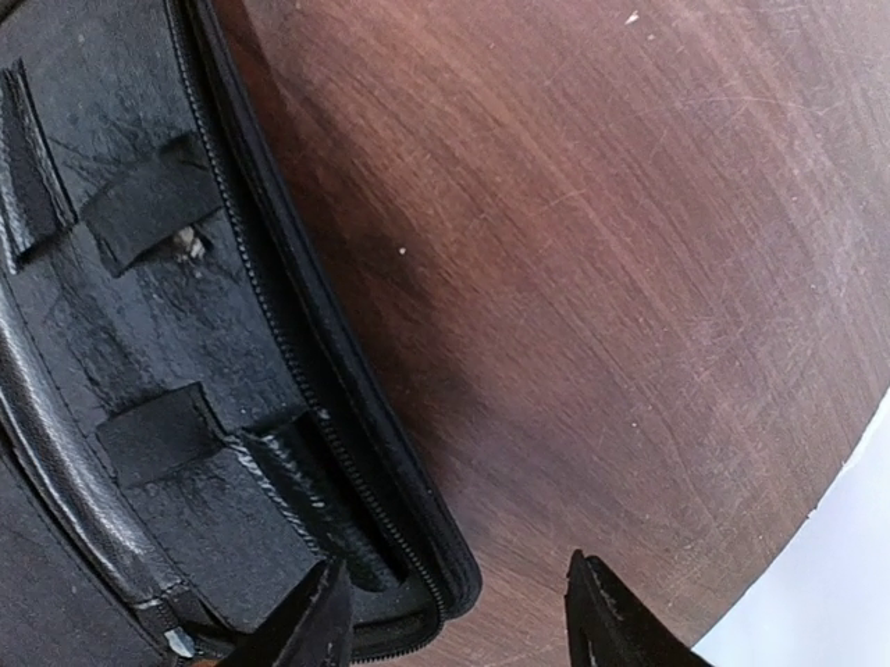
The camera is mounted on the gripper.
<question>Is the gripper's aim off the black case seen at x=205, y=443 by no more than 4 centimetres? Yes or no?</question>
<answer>No.</answer>
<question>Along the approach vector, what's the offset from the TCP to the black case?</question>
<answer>Roughly 2.0 centimetres.</answer>
